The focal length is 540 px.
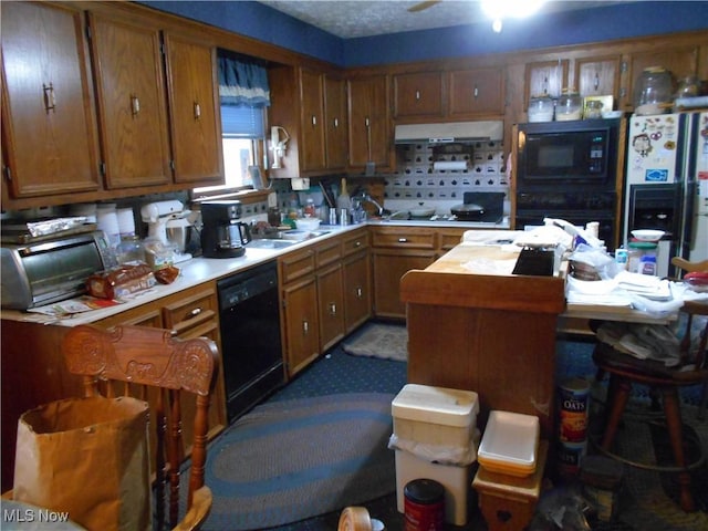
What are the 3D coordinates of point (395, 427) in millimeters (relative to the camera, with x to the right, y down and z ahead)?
(156, 610, 2035)

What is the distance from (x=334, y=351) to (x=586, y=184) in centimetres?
221

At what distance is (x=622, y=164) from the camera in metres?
3.78

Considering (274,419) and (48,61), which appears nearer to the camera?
(48,61)

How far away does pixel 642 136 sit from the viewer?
144 inches

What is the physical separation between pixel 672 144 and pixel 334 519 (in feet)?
10.4

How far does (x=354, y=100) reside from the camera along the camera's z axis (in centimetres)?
482

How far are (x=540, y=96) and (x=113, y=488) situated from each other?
13.1ft

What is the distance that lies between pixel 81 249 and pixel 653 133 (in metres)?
3.54

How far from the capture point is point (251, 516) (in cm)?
225

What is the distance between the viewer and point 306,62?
4.23 meters

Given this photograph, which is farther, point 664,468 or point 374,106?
point 374,106

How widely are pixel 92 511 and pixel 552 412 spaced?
1.60m

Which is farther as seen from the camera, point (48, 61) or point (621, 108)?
point (621, 108)

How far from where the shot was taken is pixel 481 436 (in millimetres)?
2070

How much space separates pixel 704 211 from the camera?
3561 millimetres

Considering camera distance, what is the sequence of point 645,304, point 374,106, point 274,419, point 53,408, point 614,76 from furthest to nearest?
1. point 374,106
2. point 614,76
3. point 274,419
4. point 645,304
5. point 53,408

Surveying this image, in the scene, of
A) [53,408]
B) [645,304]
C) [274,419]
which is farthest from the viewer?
[274,419]

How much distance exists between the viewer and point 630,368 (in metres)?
2.17

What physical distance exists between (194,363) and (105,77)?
1768 mm

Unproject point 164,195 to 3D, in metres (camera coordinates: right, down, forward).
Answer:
(-1.14, -0.42, 3.25)

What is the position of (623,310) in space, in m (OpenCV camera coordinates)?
(1.00, 0.17, 2.01)

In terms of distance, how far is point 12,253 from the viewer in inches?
81.7
